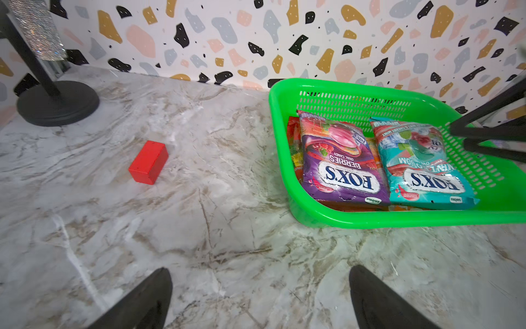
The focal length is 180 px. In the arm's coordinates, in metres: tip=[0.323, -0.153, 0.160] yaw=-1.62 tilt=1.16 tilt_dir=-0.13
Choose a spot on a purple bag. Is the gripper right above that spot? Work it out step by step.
Purple bag: at (340, 169)
Where the gripper would land: (237, 306)
Error right in the picture ≈ 0.123 m
Error up in the picture ≈ 0.137 m
Picture right, in the arm's axes = (cos(yaw), sin(yaw)) = (cos(-1.62), sin(-1.62)) = (-0.049, -0.999)
Picture up, in the arm's axes = (-sin(yaw), cos(yaw)) = (0.999, -0.049)
Move = error right × picture right + error up × picture up = 0.123 × (-0.049, -0.999) + 0.137 × (0.999, -0.049) = (0.131, -0.130) m
New position = tip + move = (0.323, -0.153) + (0.131, -0.130) = (0.454, -0.283) m
Distance to move = √(0.131² + (-0.130)²) = 0.185 m
Lined up (within 0.02 m)? 0.185 ≥ 0.02, so no
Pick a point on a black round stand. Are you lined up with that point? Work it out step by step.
Black round stand: at (44, 110)
Where the gripper would land: (237, 306)
Error right in the picture ≈ -0.339 m
Error up in the picture ≈ 0.248 m
Picture right, in the arm's axes = (cos(yaw), sin(yaw)) = (cos(-1.62), sin(-1.62)) = (-0.049, -0.999)
Picture up, in the arm's axes = (-sin(yaw), cos(yaw)) = (0.999, -0.049)
Move = error right × picture right + error up × picture up = -0.339 × (-0.049, -0.999) + 0.248 × (0.999, -0.049) = (0.264, 0.327) m
New position = tip + move = (0.323, -0.153) + (0.264, 0.327) = (0.587, 0.174) m
Distance to move = √(0.264² + 0.327²) = 0.420 m
Lined up (within 0.02 m)? 0.420 ≥ 0.02, so no
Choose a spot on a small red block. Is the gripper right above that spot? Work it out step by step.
Small red block: at (146, 166)
Where the gripper would land: (237, 306)
Error right in the picture ≈ -0.142 m
Error up in the picture ≈ 0.150 m
Picture right, in the arm's axes = (cos(yaw), sin(yaw)) = (cos(-1.62), sin(-1.62)) = (-0.049, -0.999)
Picture up, in the arm's axes = (-sin(yaw), cos(yaw)) = (0.999, -0.049)
Move = error right × picture right + error up × picture up = -0.142 × (-0.049, -0.999) + 0.150 × (0.999, -0.049) = (0.157, 0.135) m
New position = tip + move = (0.323, -0.153) + (0.157, 0.135) = (0.480, -0.018) m
Distance to move = √(0.157² + 0.135²) = 0.207 m
Lined up (within 0.02 m)? 0.207 ≥ 0.02, so no
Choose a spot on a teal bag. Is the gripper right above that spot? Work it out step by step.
Teal bag: at (428, 184)
Where the gripper would land: (237, 306)
Error right in the picture ≈ 0.254 m
Error up in the picture ≈ 0.130 m
Picture right, in the arm's axes = (cos(yaw), sin(yaw)) = (cos(-1.62), sin(-1.62)) = (-0.049, -0.999)
Picture up, in the arm's axes = (-sin(yaw), cos(yaw)) = (0.999, -0.049)
Move = error right × picture right + error up × picture up = 0.254 × (-0.049, -0.999) + 0.130 × (0.999, -0.049) = (0.117, -0.260) m
New position = tip + move = (0.323, -0.153) + (0.117, -0.260) = (0.440, -0.413) m
Distance to move = √(0.117² + (-0.260)²) = 0.285 m
Lined up (within 0.02 m)? 0.285 ≥ 0.02, so no
